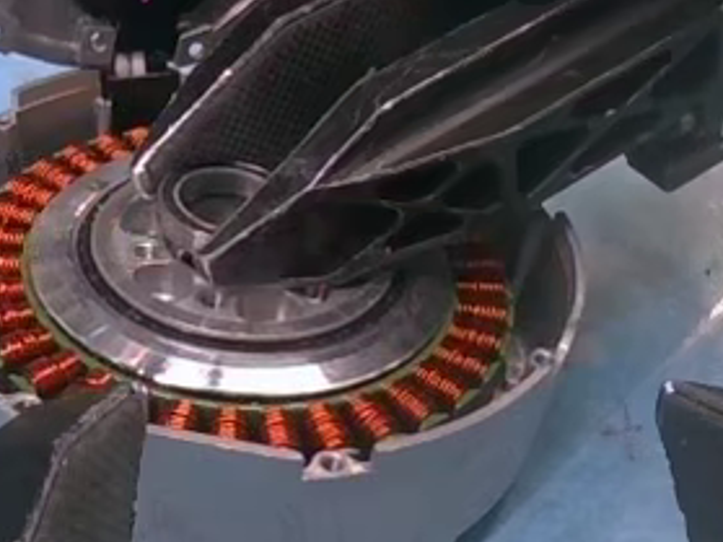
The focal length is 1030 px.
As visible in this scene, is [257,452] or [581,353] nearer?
[257,452]

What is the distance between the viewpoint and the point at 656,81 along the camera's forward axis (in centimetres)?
13.4

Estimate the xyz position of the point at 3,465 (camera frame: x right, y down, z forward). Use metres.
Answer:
(-0.027, 0.015, 0.074)

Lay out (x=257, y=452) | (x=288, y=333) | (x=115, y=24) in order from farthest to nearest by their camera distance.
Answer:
(x=115, y=24) > (x=288, y=333) > (x=257, y=452)

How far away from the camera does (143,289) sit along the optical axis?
0.423 feet

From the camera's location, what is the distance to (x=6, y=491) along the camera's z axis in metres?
0.070

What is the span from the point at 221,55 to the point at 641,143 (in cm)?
5.8

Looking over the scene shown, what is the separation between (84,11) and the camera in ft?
0.518

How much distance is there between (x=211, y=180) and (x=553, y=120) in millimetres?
46

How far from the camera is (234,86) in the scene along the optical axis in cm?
13.8

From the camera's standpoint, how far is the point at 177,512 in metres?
0.111

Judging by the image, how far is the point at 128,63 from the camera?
0.164 metres

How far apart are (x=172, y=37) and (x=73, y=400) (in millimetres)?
92

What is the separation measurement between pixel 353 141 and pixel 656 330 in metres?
0.083

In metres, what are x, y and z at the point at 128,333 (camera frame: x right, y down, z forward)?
(-0.029, 0.008, 0.125)

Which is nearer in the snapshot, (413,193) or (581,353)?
(413,193)

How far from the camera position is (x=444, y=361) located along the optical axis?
5.05 inches

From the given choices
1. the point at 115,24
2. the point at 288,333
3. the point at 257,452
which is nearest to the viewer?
the point at 257,452

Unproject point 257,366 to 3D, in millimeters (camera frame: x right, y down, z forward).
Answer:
(-13, 12, 123)

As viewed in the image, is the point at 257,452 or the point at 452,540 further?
the point at 452,540

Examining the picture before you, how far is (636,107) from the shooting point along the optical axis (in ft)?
0.445

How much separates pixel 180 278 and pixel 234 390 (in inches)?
0.77

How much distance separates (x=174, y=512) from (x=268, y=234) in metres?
0.036
